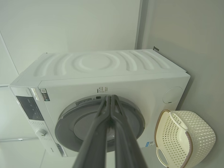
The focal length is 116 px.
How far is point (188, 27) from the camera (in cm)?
56.7
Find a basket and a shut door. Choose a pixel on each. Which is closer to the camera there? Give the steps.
Basket: at (200, 135), depth ≈ 43.3 cm
Shut door: at (72, 126), depth ≈ 53.9 cm
Comparison: 43.3 < 53.9
Answer: basket
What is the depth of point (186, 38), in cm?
58.2
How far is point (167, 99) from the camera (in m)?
0.58
